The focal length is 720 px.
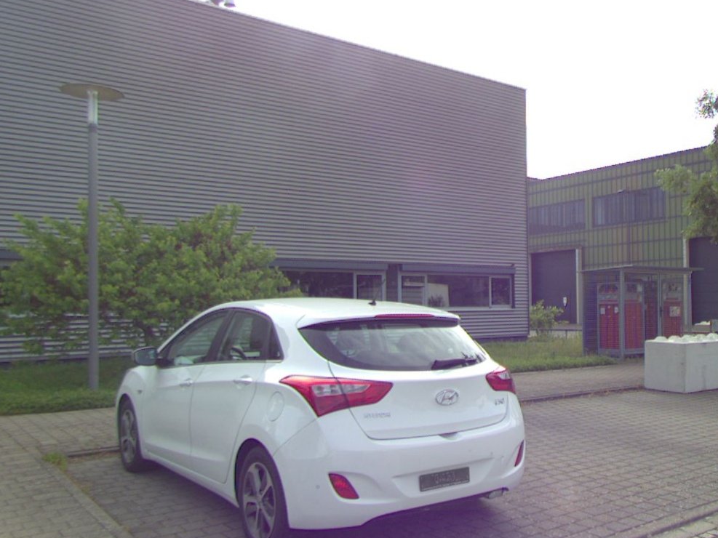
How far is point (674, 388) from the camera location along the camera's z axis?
11197 mm

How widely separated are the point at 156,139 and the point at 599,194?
3517 cm

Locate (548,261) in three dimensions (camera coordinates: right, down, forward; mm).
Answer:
(13628, -544, 50573)

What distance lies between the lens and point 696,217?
15683 millimetres

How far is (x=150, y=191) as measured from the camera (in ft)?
58.7

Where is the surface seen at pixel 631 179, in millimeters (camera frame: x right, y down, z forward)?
(17331, -5464, 44136)

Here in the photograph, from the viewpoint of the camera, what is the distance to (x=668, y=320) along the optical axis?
18130 millimetres

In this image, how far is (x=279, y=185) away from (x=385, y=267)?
389 cm

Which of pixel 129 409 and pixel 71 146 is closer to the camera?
pixel 129 409

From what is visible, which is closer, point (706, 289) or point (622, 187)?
point (706, 289)

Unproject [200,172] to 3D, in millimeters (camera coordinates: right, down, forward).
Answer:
(-3793, -2255, 18540)

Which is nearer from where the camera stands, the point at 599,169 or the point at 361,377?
the point at 361,377

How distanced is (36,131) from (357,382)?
14.8 m

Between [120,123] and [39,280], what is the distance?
6.89 metres

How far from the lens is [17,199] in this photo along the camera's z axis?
16420 millimetres

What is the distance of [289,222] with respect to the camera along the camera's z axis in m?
19.7

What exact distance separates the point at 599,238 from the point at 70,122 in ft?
120

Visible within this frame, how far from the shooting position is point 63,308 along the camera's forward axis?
11.5 metres

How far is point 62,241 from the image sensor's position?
468 inches

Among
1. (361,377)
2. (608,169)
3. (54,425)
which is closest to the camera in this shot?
(361,377)

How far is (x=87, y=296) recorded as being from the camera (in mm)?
10541

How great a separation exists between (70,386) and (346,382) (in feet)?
27.9

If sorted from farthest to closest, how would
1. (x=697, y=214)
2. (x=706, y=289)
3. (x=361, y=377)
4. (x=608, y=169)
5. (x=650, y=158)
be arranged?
(x=608, y=169) → (x=650, y=158) → (x=706, y=289) → (x=697, y=214) → (x=361, y=377)
